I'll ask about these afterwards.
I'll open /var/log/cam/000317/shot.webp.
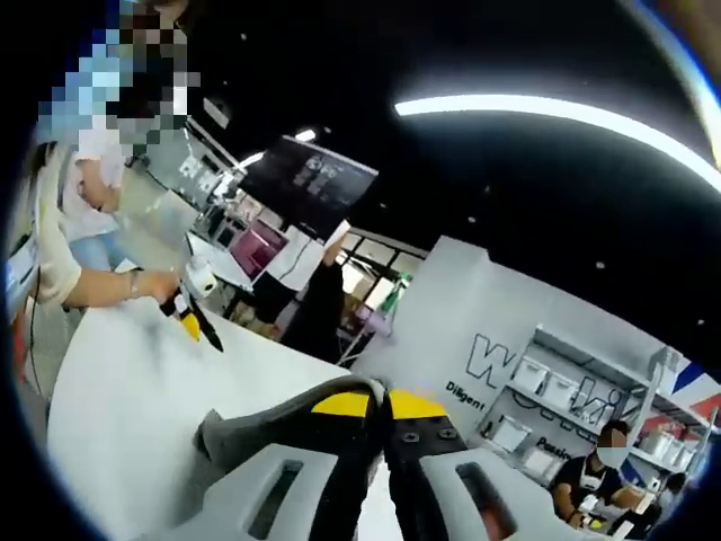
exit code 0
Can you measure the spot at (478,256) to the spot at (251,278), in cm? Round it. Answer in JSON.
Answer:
{"value_cm": 285}
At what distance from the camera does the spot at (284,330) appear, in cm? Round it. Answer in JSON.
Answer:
{"value_cm": 237}
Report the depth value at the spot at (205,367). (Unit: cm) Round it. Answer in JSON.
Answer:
{"value_cm": 40}
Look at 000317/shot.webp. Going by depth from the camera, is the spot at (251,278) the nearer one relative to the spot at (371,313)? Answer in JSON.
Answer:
{"value": true}
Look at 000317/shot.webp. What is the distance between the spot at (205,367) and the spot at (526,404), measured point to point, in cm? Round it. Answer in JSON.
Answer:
{"value_cm": 271}
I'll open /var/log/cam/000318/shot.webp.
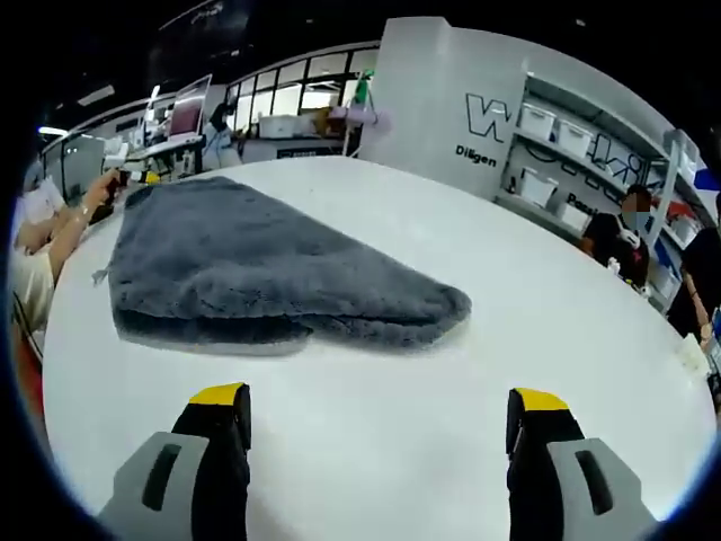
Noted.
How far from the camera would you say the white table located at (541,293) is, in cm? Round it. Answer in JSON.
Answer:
{"value_cm": 30}
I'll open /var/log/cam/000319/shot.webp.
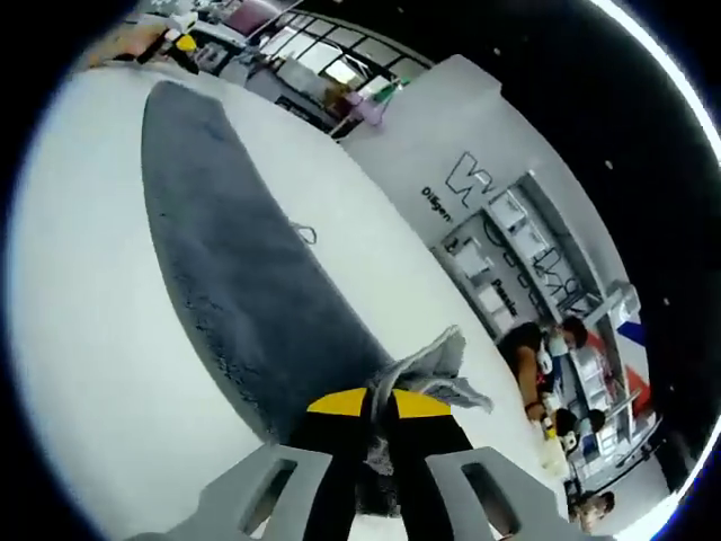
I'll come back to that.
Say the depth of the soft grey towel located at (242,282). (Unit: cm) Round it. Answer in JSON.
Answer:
{"value_cm": 16}
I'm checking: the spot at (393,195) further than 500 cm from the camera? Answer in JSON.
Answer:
{"value": false}
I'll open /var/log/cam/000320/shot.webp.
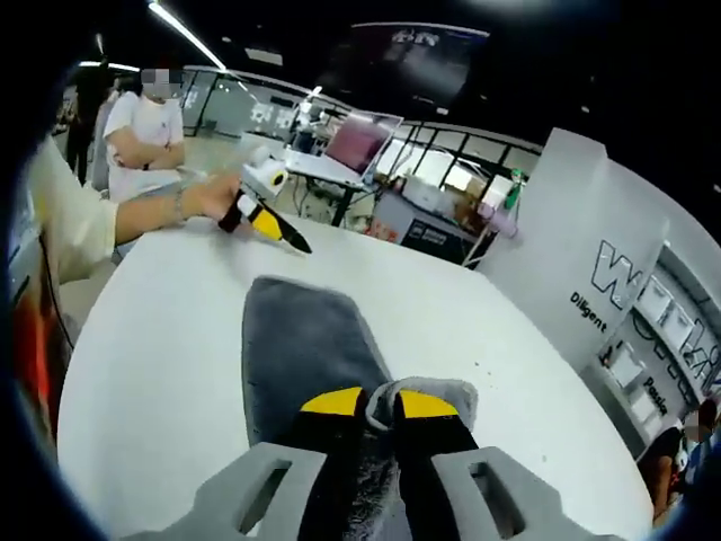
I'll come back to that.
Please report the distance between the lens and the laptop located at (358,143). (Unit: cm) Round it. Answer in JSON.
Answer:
{"value_cm": 69}
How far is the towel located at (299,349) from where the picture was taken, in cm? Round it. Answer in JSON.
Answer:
{"value_cm": 25}
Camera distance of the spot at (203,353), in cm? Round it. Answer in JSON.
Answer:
{"value_cm": 19}
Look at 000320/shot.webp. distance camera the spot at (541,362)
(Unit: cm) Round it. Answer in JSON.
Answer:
{"value_cm": 53}
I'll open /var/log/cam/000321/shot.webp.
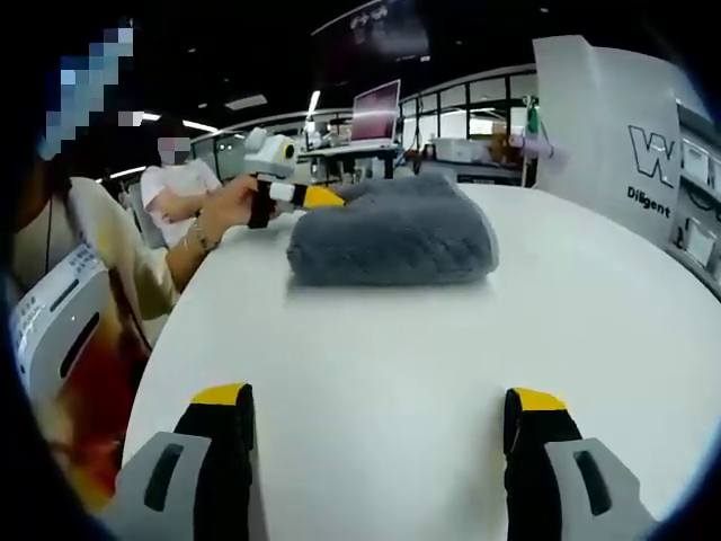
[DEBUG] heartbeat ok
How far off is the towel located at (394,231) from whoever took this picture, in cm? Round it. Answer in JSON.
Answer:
{"value_cm": 19}
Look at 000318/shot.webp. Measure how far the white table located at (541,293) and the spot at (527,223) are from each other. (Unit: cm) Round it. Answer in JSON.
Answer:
{"value_cm": 53}
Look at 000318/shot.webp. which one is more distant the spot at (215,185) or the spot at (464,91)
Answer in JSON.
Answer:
{"value": "spot at (464,91)"}
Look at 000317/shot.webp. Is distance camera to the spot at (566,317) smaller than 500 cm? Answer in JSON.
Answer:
{"value": true}
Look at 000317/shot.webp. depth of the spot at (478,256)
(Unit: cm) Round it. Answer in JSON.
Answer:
{"value_cm": 296}
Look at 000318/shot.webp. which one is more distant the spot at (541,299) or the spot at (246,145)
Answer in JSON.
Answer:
{"value": "spot at (246,145)"}
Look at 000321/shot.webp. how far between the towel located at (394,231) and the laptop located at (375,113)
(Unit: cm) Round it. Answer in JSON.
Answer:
{"value_cm": 79}
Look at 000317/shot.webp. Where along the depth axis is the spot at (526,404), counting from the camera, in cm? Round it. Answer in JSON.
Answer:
{"value_cm": 189}
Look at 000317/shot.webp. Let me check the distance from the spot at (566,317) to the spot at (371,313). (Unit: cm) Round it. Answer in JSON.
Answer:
{"value_cm": 227}
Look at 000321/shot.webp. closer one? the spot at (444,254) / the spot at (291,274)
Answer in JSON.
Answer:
{"value": "spot at (444,254)"}
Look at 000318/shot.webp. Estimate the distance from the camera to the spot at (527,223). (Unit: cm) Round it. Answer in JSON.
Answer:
{"value_cm": 69}
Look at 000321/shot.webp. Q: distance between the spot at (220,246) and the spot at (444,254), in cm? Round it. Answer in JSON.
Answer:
{"value_cm": 35}
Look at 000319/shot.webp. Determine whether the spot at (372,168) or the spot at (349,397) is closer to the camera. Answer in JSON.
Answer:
{"value": "spot at (349,397)"}
